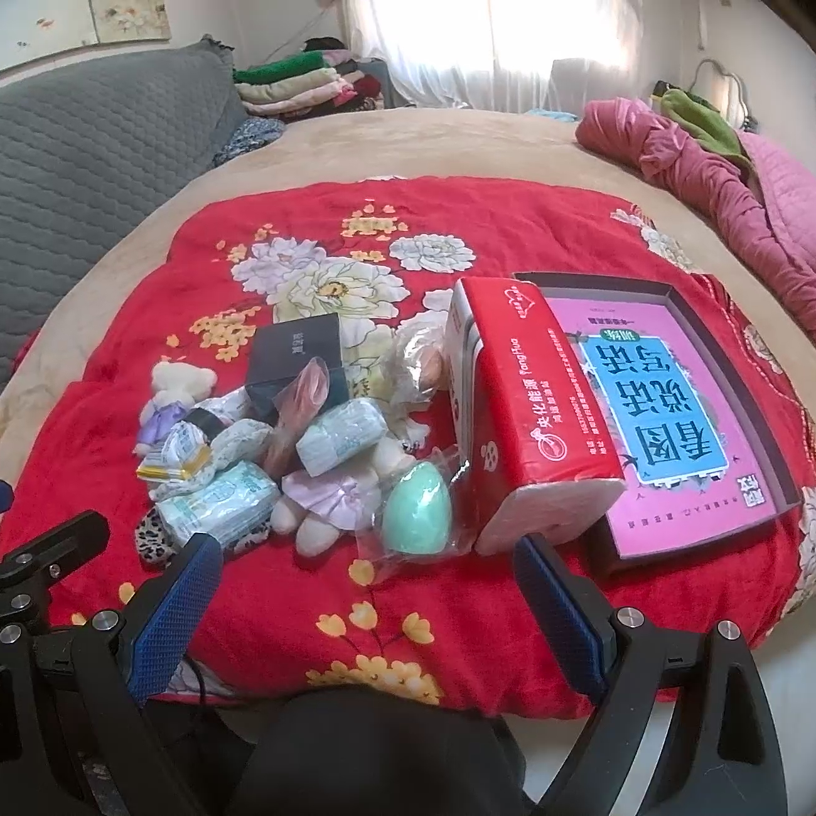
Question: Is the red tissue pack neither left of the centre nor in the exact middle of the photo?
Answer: yes

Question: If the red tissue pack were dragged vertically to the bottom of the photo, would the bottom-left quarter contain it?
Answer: no

